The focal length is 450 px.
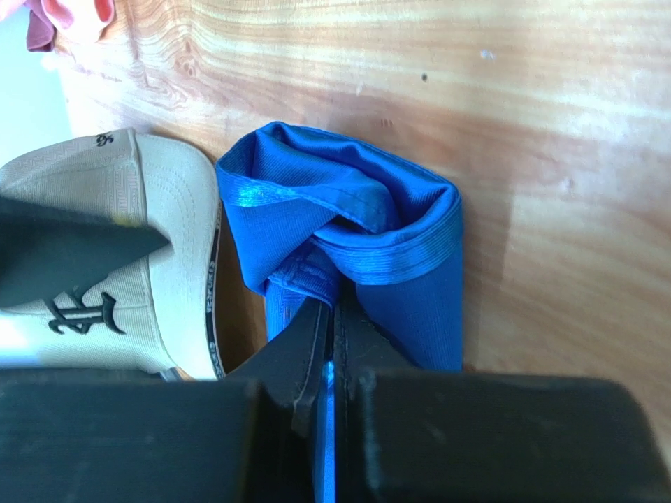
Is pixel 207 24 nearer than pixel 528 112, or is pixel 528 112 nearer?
pixel 528 112

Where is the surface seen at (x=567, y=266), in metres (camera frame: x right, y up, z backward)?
(0.049, -0.003, -0.095)

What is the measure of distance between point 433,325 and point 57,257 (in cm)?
11.2

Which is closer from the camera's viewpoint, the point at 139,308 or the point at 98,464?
the point at 98,464

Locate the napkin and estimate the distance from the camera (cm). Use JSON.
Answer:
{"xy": [351, 220], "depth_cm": 11.3}

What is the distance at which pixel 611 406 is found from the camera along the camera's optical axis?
1.31 inches

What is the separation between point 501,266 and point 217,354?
0.142 metres

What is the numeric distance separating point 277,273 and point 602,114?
0.085 m

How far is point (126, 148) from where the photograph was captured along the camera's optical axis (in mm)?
282

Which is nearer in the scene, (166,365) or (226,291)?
(226,291)

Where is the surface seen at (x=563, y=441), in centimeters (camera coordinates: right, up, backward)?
(1.6, -1.3, -3.2)

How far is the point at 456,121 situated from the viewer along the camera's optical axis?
0.354 feet

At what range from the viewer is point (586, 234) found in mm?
91

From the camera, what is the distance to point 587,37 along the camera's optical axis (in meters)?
0.081

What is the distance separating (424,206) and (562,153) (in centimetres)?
3.3

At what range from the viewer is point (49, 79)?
552 mm

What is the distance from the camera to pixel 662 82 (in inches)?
2.93

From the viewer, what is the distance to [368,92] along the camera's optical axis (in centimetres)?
12.9
